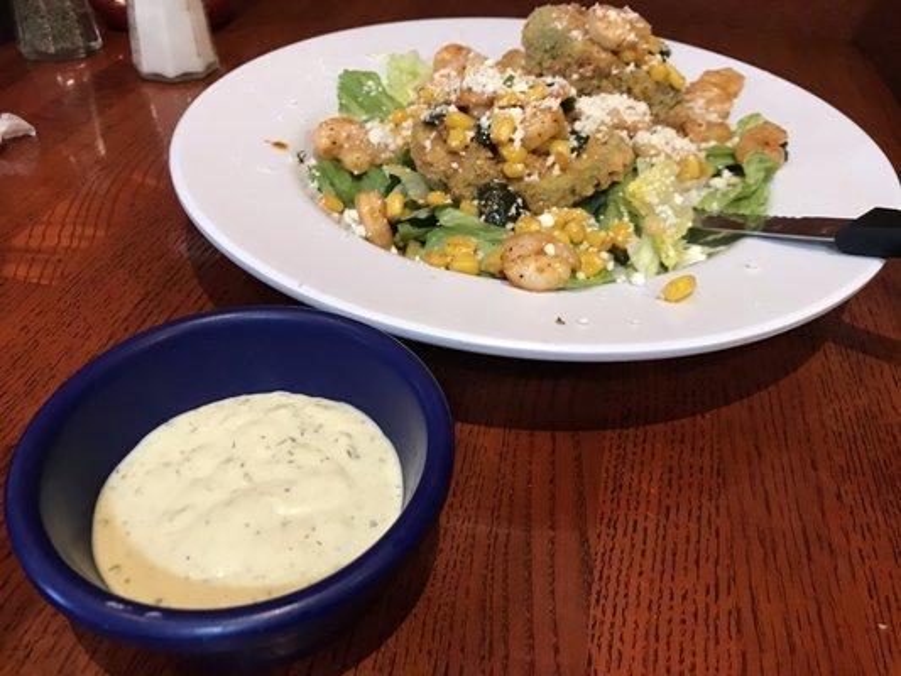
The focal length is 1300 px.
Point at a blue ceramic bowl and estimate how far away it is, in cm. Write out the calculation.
Location: (195, 382)
Edge pixels: (9, 531), (442, 399)
Span in the image = √((442 - 9)² + (531 - 399)²) = 453 px
Actual span ≈ 10.3 cm
Distance = focal length · actual span / span in the image = 1300 · 10.3 / 453 = 29.6 cm
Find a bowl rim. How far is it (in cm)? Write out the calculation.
Location: (232, 617)
Edge pixels: (16, 553), (452, 448)
Span in the image = √((452 - 16)² + (553 - 448)²) = 448 px
Actual span ≈ 9.2 cm
Distance = focal length · actual span / span in the image = 1300 · 9.2 / 448 = 26.7 cm
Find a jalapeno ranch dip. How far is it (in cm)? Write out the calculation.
Location: (245, 501)
Edge pixels: (93, 548), (394, 457)
Span in the image = √((394 - 93)² + (548 - 457)²) = 314 px
Actual span ≈ 7.1 cm
Distance = focal length · actual span / span in the image = 1300 · 7.1 / 314 = 29.4 cm
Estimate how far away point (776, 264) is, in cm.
38.0
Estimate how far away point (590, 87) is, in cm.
47.1
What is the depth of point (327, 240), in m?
0.380
